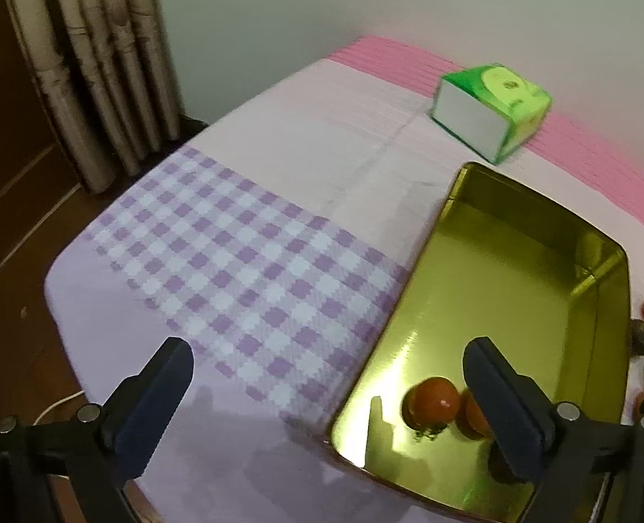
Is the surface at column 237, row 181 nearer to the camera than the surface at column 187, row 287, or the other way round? the surface at column 187, row 287
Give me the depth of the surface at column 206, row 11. approx. 24.4 inches
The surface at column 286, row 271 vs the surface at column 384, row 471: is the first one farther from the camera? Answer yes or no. yes
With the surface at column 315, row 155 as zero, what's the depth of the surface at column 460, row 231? approx. -1.6 inches
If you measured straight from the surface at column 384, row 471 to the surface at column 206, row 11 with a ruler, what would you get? approx. 35.8 inches
